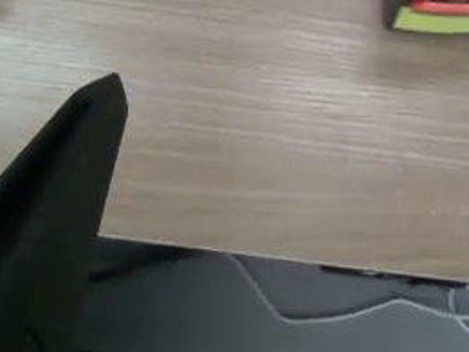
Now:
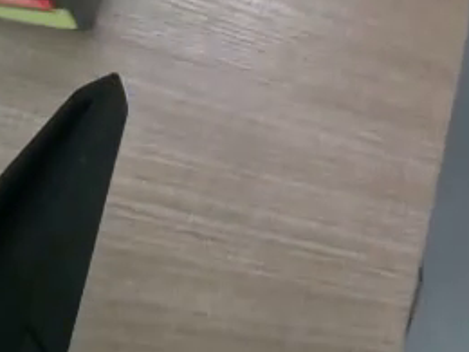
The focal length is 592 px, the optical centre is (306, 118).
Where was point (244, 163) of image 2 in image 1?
out of view
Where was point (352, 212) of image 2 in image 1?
out of view
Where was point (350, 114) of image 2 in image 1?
out of view
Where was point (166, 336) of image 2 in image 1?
out of view
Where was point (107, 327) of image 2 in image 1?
out of view
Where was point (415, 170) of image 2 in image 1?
out of view
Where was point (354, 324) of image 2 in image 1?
out of view
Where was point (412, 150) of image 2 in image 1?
out of view
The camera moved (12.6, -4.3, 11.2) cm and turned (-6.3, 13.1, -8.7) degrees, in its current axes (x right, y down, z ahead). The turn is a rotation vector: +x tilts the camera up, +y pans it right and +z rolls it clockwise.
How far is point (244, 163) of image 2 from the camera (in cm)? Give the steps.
In image 1: out of view, so can't triangulate
Depth ≈ 26.8 cm
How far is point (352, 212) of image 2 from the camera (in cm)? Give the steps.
In image 1: out of view, so can't triangulate
Depth ≈ 28.1 cm
